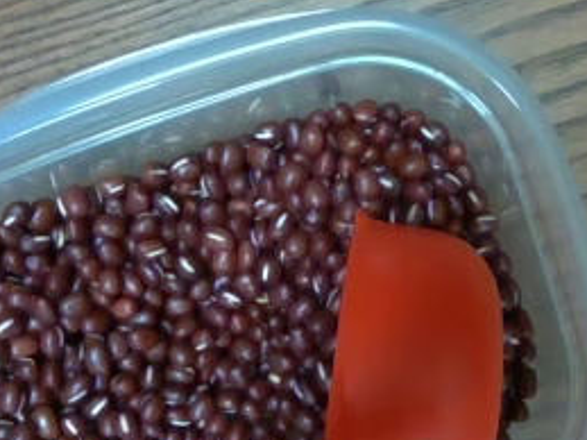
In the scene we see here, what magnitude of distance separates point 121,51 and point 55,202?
0.204 ft

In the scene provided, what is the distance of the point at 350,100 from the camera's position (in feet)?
0.560

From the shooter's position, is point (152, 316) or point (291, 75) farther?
point (152, 316)

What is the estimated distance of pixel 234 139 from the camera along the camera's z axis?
17.8cm

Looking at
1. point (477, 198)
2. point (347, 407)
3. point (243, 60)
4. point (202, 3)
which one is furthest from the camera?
point (202, 3)

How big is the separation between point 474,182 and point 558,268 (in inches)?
1.47

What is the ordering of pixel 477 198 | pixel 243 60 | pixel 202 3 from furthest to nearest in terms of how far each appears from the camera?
pixel 202 3
pixel 477 198
pixel 243 60

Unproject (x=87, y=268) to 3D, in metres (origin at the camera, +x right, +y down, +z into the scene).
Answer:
(-0.048, 0.012, 0.175)

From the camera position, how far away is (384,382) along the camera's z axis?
113 millimetres

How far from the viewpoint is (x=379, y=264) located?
0.124 meters

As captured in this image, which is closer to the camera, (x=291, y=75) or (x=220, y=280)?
(x=291, y=75)

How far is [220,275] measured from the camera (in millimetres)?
174

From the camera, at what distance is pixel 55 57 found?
22.3 centimetres

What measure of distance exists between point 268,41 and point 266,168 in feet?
0.135

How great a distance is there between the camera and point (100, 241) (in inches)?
6.95

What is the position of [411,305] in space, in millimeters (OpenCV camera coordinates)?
(19, 14, 119)

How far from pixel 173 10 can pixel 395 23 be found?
0.100 metres

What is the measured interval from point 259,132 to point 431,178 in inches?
1.65

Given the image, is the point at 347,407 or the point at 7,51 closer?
the point at 347,407

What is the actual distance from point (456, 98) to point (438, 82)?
0.43 inches

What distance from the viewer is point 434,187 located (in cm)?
17.0

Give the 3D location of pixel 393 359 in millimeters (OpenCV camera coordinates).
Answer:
(16, 22, 115)

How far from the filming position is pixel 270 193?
17.6 centimetres
